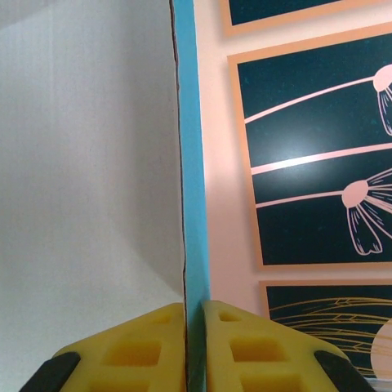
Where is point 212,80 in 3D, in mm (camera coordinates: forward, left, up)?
(415, -21, 148)

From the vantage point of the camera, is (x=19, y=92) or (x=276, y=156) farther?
(x=276, y=156)

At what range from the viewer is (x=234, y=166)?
460 mm

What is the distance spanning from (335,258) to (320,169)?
0.484ft

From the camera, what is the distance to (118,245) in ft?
0.419

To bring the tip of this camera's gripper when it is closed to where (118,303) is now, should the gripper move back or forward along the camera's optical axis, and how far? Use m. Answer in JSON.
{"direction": "forward", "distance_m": 0.032}

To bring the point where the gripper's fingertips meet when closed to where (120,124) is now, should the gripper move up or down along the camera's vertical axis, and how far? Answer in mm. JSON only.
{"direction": "up", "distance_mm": 65}

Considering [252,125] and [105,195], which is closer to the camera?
[105,195]

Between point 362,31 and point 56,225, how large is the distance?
0.389 meters

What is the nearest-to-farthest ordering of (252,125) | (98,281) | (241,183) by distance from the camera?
(98,281), (252,125), (241,183)

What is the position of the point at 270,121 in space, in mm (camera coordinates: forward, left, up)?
(425, -96, 96)

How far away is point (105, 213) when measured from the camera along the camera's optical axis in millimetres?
130

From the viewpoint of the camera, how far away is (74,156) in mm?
134

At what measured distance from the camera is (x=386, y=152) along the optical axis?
1.356 ft

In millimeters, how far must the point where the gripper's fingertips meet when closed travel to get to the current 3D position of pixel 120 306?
44

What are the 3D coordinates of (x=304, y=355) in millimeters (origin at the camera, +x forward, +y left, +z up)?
(61, -21, -30)

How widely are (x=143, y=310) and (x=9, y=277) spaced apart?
57 millimetres

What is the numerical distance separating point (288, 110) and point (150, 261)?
1.133 feet

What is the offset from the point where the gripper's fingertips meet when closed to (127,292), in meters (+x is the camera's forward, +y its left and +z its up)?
(0.033, 0.026, -0.003)

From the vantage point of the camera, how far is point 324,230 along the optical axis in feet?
1.561

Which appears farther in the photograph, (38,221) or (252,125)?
(252,125)

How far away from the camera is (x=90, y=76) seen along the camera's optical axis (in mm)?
138

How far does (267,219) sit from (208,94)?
20.1 cm

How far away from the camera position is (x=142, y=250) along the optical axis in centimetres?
12.7

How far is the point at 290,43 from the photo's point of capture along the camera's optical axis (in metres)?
0.382

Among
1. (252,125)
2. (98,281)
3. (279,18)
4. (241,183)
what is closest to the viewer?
(98,281)

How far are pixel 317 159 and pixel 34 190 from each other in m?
0.382
